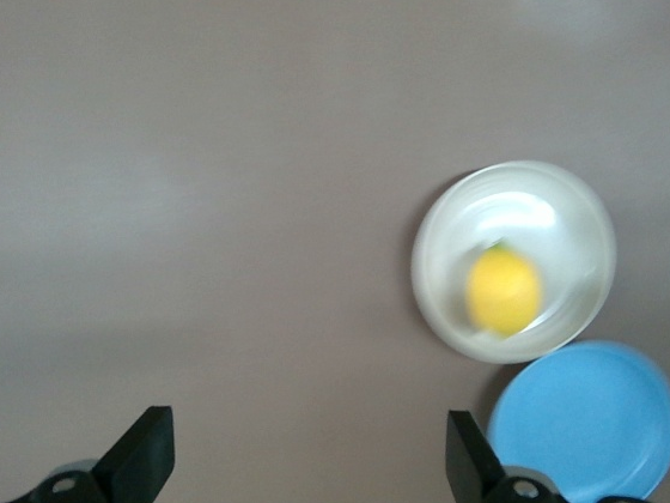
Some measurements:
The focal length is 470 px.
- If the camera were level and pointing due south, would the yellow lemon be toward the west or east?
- west
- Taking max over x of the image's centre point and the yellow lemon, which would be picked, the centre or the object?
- the object
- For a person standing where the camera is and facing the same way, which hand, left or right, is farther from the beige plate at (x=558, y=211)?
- left
